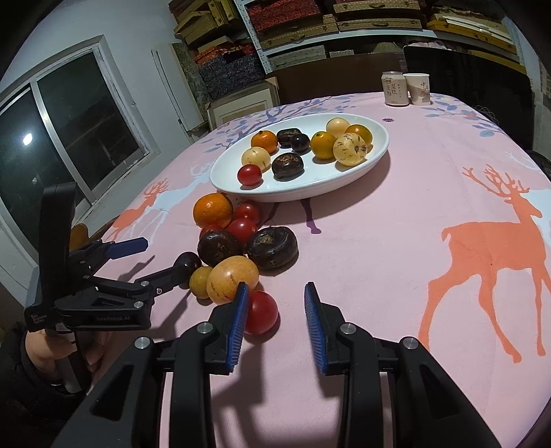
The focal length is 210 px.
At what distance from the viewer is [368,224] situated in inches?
7.04

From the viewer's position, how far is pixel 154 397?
0.157 feet

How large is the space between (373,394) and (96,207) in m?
1.470

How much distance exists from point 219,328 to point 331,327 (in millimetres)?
47

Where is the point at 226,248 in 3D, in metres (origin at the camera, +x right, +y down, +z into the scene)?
(-0.042, 0.011, 0.174)

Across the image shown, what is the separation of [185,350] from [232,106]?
66.28 inches

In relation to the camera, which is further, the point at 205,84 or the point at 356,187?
the point at 205,84

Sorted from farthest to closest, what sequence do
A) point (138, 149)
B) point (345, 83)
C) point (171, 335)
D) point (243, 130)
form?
1. point (138, 149)
2. point (345, 83)
3. point (243, 130)
4. point (171, 335)

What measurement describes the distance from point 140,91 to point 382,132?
5.283 feet

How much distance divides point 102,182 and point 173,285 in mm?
1402

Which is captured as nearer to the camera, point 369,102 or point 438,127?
point 438,127

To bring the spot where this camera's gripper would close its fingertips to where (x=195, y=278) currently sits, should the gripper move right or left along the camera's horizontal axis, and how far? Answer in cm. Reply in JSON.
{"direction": "left", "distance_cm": 6.9}

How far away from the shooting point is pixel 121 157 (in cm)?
111.7

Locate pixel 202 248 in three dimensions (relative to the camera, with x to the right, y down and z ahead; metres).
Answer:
(-0.065, 0.012, 0.179)

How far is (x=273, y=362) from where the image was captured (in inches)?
4.80

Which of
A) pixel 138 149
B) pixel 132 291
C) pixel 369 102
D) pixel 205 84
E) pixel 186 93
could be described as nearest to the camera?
pixel 132 291

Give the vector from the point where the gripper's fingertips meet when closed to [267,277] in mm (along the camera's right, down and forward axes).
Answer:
(-9, -1, 46)

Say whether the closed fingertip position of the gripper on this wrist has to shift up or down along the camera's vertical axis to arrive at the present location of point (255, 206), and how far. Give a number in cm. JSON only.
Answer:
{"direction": "up", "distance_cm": 6.6}

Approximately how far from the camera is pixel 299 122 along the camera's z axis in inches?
14.21

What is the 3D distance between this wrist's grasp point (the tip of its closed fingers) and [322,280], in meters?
0.043

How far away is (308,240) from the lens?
0.623 feet

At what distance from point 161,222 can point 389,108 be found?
0.549 metres

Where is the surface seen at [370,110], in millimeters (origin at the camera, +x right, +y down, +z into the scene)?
(220, -295, 404)

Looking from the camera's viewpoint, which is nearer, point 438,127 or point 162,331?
point 162,331

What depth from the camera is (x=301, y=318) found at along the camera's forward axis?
0.139 m

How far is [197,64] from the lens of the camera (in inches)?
50.51

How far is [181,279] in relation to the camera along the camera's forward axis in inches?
6.84
